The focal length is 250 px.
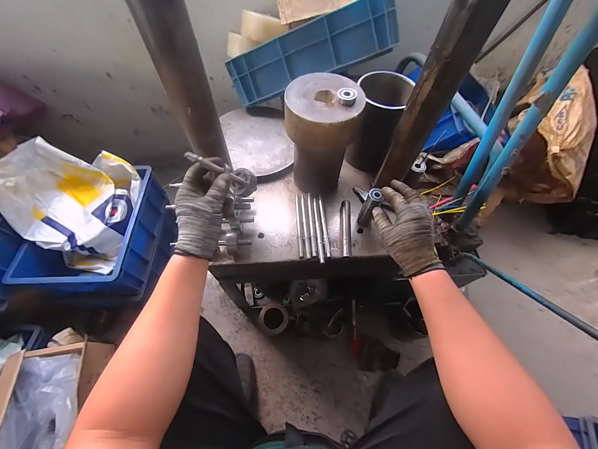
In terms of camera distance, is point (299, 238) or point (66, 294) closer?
point (299, 238)

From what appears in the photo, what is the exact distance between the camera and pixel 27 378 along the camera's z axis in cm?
58.3

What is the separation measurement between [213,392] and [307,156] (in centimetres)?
45.4

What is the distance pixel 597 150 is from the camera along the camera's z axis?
1017mm

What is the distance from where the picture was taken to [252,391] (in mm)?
767

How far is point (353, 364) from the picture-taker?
0.83m

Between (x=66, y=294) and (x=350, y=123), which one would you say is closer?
(x=350, y=123)

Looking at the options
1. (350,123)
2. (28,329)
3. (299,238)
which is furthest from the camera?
(28,329)

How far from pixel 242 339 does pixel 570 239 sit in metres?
1.41

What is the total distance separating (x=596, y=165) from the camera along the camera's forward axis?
1.01 metres

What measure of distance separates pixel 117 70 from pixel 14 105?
0.32 meters

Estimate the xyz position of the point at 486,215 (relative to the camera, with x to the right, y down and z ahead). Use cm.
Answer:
(77.9, -3.7, 104.7)

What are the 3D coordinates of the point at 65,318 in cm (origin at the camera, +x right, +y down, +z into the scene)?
(-74.3, 29.8, 80.0)

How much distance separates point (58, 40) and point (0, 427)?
1049 mm

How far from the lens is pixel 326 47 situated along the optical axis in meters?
0.62

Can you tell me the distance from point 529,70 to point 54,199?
118.8 cm

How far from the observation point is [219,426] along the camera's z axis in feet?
1.26

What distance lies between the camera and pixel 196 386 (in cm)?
39.7

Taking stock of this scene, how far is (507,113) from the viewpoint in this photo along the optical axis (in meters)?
0.47

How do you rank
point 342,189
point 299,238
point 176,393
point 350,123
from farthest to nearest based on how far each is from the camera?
point 342,189, point 299,238, point 350,123, point 176,393

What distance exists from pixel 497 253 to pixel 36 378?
1.55m

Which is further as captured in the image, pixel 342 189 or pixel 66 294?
pixel 66 294

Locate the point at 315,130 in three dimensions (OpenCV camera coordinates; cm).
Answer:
(2.9, -16.2, 43.7)
